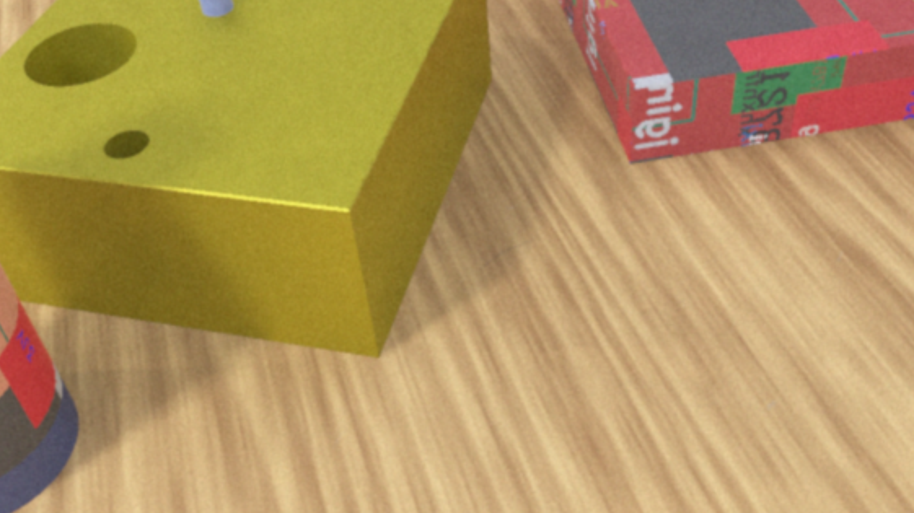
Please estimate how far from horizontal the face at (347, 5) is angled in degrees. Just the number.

0

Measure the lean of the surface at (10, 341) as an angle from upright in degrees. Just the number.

0

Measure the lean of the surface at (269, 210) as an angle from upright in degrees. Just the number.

1

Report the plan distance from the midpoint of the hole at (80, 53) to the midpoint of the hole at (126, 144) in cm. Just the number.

6

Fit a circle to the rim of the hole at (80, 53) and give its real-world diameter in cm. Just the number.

4

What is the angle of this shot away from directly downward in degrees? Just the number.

46

